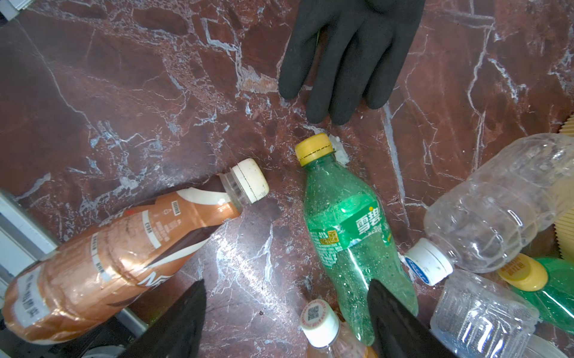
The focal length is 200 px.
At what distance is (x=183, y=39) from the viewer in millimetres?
161

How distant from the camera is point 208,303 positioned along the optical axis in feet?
0.634

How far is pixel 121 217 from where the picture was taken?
0.131 m

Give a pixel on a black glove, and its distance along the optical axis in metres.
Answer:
(347,55), 0.165 metres

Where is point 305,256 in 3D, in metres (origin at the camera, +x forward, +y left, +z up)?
(0.200, -0.019, -0.073)

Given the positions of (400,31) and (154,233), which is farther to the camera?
(400,31)

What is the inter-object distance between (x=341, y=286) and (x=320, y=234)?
4.3 cm

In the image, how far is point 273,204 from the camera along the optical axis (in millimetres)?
189

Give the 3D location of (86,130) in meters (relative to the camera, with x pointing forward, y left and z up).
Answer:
(0.161, 0.160, 0.036)

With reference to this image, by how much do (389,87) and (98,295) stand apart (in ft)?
0.809

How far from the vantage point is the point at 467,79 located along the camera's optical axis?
0.198 meters

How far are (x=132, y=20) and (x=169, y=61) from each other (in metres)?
0.036

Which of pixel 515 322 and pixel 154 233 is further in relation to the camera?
pixel 515 322

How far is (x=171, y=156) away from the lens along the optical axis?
6.75 inches

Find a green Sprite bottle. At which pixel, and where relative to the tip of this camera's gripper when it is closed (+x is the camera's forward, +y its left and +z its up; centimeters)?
(350, 225), offset (4.9, -4.7, 1.9)

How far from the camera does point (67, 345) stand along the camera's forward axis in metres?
0.166

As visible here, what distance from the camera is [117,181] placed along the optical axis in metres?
0.169

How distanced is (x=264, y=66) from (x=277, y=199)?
0.361ft

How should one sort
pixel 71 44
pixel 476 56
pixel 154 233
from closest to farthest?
pixel 154 233
pixel 71 44
pixel 476 56
